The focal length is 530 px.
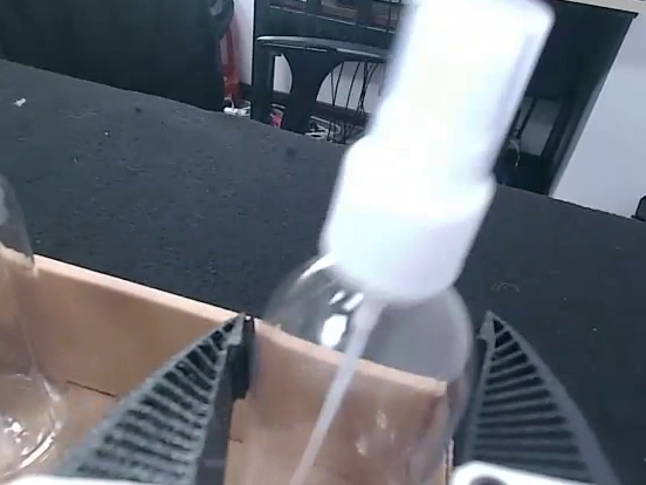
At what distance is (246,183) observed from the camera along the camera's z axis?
0.288m

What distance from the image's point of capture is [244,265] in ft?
0.779

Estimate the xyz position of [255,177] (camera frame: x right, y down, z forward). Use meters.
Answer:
(-0.038, -0.036, 0.294)

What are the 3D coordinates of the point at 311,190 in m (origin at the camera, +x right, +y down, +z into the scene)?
(-0.006, -0.029, 0.290)

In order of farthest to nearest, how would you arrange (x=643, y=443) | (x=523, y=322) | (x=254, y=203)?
(x=254, y=203) > (x=523, y=322) > (x=643, y=443)

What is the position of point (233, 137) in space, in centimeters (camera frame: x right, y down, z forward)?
(-5.6, -6.5, 32.7)

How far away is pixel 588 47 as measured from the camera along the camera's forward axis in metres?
1.323

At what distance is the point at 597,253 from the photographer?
270 millimetres

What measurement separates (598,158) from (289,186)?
1.426 m

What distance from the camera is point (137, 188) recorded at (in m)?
0.274

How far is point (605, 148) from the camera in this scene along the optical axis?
4.759ft

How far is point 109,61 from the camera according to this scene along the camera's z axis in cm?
73.6

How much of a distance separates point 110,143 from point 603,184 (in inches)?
58.45

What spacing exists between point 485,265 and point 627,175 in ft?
4.608

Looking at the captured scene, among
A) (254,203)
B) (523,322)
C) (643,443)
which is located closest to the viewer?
(643,443)

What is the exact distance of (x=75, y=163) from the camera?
11.30 inches

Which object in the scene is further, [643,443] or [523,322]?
[523,322]

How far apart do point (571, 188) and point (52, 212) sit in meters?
1.551

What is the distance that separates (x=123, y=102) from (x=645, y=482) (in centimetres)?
34.2

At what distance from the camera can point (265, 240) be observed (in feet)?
0.828

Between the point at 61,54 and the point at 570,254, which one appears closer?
the point at 570,254

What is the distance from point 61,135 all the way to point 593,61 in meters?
1.363

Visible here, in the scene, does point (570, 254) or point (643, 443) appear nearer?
point (643, 443)
